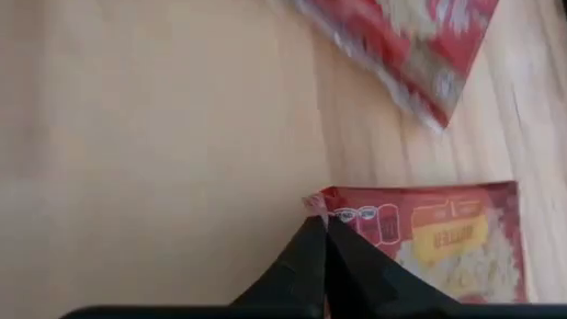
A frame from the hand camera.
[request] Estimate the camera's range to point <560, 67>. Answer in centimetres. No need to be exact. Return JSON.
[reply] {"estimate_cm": 29}
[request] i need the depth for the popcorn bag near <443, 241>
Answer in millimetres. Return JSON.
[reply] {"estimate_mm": 174}
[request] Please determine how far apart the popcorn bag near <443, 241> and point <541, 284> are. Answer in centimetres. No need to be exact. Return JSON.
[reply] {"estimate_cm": 10}
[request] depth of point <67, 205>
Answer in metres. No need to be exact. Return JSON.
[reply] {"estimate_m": 0.11}
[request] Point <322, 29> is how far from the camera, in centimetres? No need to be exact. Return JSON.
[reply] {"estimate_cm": 18}
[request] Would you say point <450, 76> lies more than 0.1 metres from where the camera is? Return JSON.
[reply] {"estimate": true}
